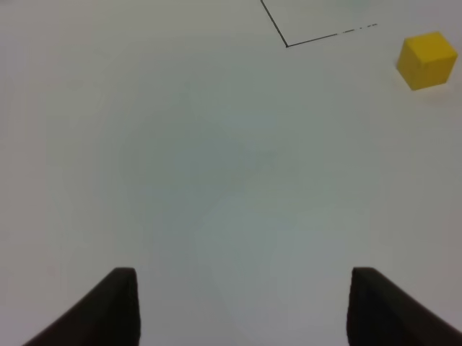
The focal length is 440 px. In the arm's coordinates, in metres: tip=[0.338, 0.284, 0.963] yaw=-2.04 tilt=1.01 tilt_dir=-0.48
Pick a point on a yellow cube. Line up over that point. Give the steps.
Yellow cube: pixel (427, 58)
Spot straight below the gripper: below the image
Error right in the image ≈ 0.201 m
Error up in the image ≈ 0.313 m
Image right, in the arm's axes = (cos(yaw), sin(yaw)) = (cos(-2.04), sin(-2.04)) = (-0.452, -0.892)
Image up, in the arm's axes = (-sin(yaw), cos(yaw)) = (0.892, -0.452)
Move = error right × image right + error up × image up = 0.201 × (-0.452, -0.892) + 0.313 × (0.892, -0.452) = (0.188, -0.321) m
Goal = tip + move = (0.338, 0.284) + (0.188, -0.321) = (0.526, -0.037) m
Length of the move = √(0.188² + (-0.321)²) = 0.372 m
Already lined up (within 0.02 m)? 0.372 ≥ 0.02, so no
